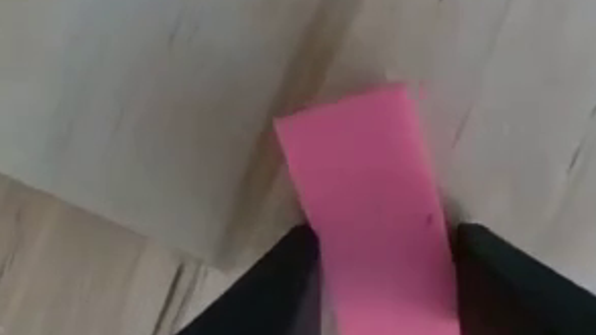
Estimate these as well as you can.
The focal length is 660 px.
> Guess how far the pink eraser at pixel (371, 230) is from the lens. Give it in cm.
9.5 cm
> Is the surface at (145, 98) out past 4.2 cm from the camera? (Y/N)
Y
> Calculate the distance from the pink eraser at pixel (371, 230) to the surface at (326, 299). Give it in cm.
1.4 cm
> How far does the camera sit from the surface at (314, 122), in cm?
9.5 cm
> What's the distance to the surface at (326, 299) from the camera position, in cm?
10.0 cm
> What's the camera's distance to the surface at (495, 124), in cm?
9.8 cm
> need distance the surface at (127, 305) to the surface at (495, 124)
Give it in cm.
6.4 cm
